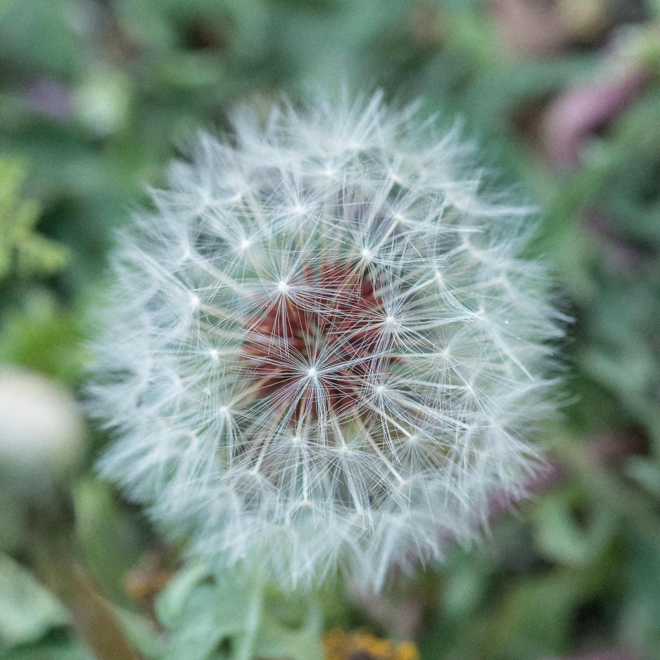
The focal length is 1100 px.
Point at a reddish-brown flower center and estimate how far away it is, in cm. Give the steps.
Position in the image: (319, 342)
Opposite edges: (272, 404), (369, 276)
Size in pixels = √((369 − 272)² + (404 − 276)²) = 161 px
Real size ≈ 1.3 cm
Distance = focal length × real size ÷ size in pixels = 1100 × 1.3 ÷ 161 = 8.9 cm
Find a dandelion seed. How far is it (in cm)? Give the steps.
Position in the image: (326, 346)
Opposite edges: (260, 567), (396, 111)
Size in pixels = √((396 − 260)² + (567 − 111)²) = 476 px
Real size ≈ 3.9 cm
Distance = focal length × real size ÷ size in pixels = 1100 × 3.9 ÷ 476 = 9.0 cm
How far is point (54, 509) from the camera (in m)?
0.075
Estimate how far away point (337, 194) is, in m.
0.090
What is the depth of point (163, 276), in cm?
9.2
